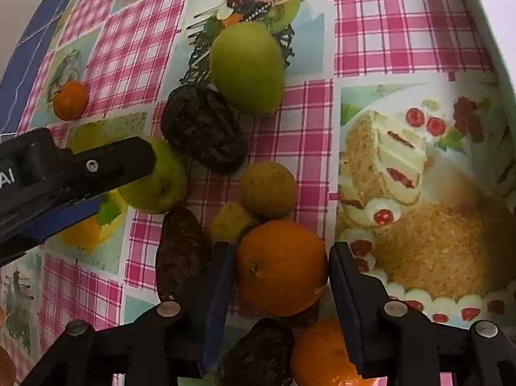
<question>A puck slides from the green apple near (155, 192) horizontally toward the left border of the image. Will it go over the image's central vertical line?</question>
<answer>no</answer>
<question>Putting the orange near (282, 274) and the green apple near (155, 192) in a lunchbox without changing their sideways order in the image, on which side does the green apple near (155, 192) end up: left or right?</question>
<answer>left</answer>
<question>If the orange near (282, 274) were picked up and set down right beside the green apple near (155, 192), would it have moved mostly toward the camera or away from the camera?</question>
<answer>away from the camera</answer>
<question>Does `assert z(the orange near (282, 274)) <= z(the green apple near (155, 192))` pass, with z the distance along the camera's optical axis?</question>
<answer>yes</answer>
<question>If the items were listed from top to bottom as they appear in the image, would the green oval fruit near (246, 62) come after the green apple near (155, 192)?</question>
<answer>no</answer>
